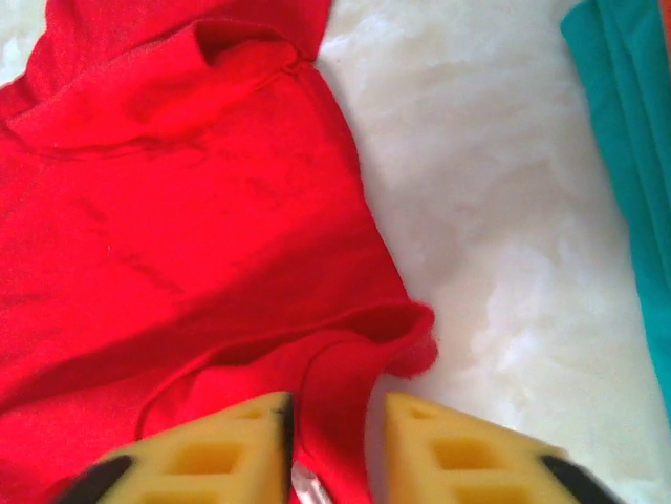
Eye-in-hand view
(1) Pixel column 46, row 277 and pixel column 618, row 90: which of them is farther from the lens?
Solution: pixel column 46, row 277
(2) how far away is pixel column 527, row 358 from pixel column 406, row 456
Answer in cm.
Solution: 9.5
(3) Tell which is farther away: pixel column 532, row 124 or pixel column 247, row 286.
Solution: pixel column 247, row 286
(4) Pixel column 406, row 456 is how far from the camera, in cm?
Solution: 6.7
